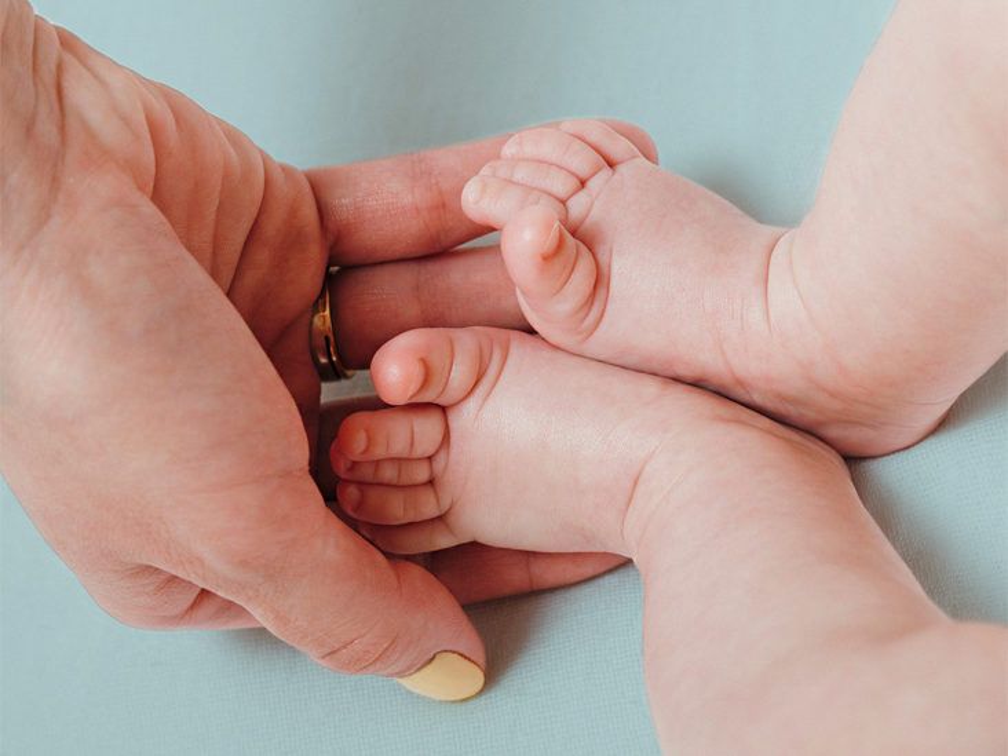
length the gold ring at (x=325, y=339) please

1.9 centimeters.

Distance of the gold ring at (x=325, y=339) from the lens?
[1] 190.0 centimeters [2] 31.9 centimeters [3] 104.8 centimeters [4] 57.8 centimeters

2

